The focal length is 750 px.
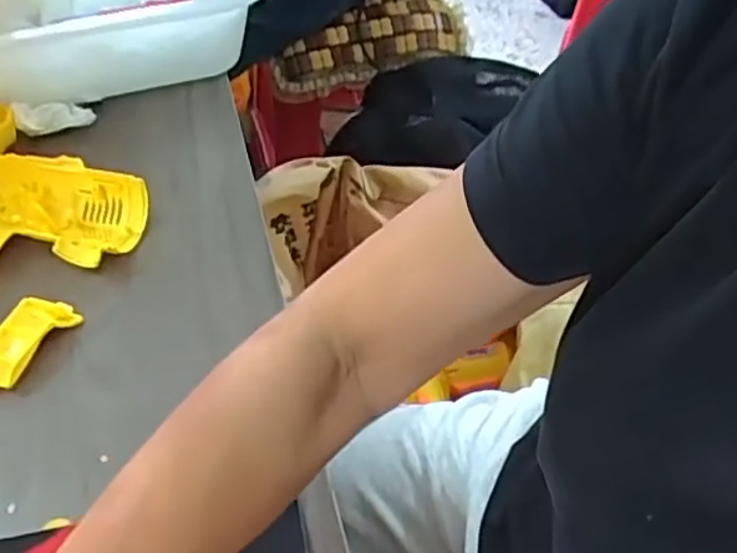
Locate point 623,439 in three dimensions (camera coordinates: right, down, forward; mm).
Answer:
(91, 58, 265)

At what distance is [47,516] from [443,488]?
0.847ft

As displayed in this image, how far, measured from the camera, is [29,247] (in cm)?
53.3

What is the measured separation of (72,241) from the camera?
53.3 cm

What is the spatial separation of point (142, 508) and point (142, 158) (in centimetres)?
35.8

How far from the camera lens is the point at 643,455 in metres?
0.255

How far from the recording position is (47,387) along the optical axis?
46.7cm

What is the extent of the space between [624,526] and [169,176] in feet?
1.455

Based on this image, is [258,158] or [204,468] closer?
[204,468]

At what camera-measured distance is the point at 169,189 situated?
58.9 centimetres

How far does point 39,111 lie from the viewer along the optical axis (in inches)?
23.69

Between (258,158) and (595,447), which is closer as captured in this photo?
(595,447)

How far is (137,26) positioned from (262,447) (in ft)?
1.289

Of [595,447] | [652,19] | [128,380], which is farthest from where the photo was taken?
[128,380]

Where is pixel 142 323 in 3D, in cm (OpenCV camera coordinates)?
(-15.1, 3.1, 51.5)

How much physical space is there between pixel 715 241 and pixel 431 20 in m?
1.050

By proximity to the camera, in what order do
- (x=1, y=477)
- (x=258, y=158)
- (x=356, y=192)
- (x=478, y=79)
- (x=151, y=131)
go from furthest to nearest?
(x=258, y=158)
(x=478, y=79)
(x=356, y=192)
(x=151, y=131)
(x=1, y=477)

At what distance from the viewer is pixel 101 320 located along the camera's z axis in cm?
50.4

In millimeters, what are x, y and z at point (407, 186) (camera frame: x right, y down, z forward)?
(48, -109, 911)

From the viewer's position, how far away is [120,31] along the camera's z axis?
579 mm

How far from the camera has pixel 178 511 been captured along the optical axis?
0.976 ft

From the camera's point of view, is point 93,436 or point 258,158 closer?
point 93,436
